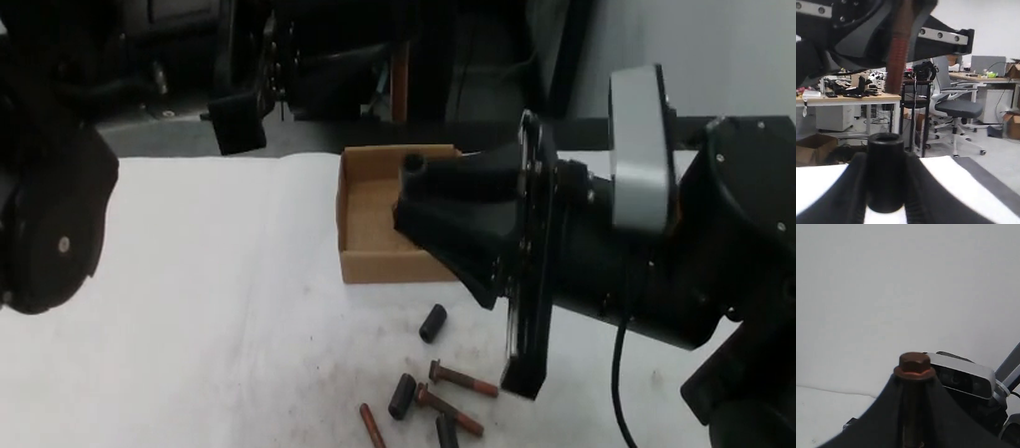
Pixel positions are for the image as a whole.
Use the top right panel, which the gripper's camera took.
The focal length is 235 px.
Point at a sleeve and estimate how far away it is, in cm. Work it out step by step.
Position in the image: (885, 167)
Edges: (886, 133), (886, 213)
Span in pixels = 213 - 133 = 80 px
Real span ≈ 3.5 cm
Distance from the camera = focal length × real span / span in pixels = 235 × 3.5 / 80 = 10.3 cm
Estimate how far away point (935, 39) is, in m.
0.184
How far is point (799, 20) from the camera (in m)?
0.161
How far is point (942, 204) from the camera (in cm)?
7.3
